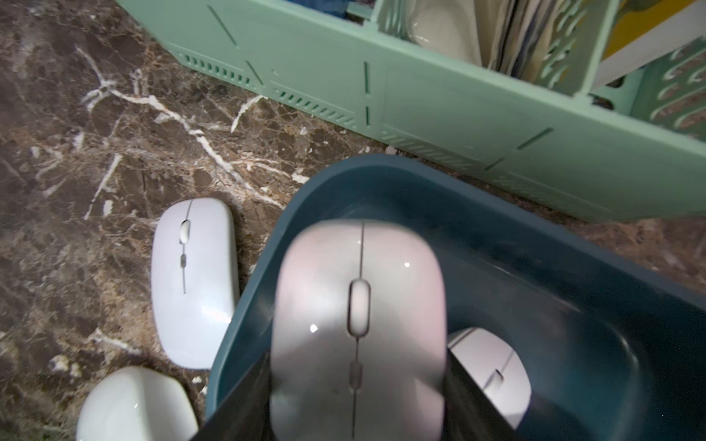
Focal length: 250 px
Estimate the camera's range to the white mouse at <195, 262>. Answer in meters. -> Estimated at 0.163 meters.
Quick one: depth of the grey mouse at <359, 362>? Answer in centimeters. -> The camera is 7.7 centimeters from the grey mouse at <359, 362>.
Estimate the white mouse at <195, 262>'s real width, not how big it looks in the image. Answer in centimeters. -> That'd be about 6.0 centimeters.
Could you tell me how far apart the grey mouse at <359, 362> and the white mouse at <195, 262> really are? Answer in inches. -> It's about 5.4 inches.
